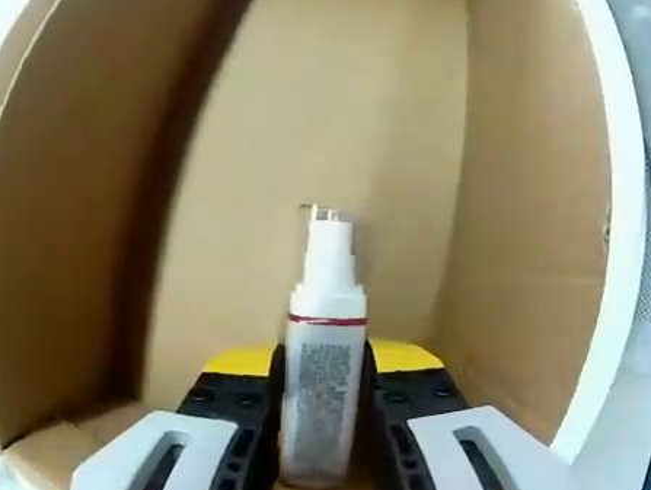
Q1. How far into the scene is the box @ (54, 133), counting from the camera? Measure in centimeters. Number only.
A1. 6.5

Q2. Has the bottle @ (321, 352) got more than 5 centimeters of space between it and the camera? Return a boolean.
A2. True

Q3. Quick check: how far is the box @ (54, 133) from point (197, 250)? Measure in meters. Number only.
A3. 0.080

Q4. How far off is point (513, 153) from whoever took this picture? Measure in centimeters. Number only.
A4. 8.9

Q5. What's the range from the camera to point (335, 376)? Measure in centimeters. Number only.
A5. 10.0

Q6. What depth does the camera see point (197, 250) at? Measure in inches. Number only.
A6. 5.2

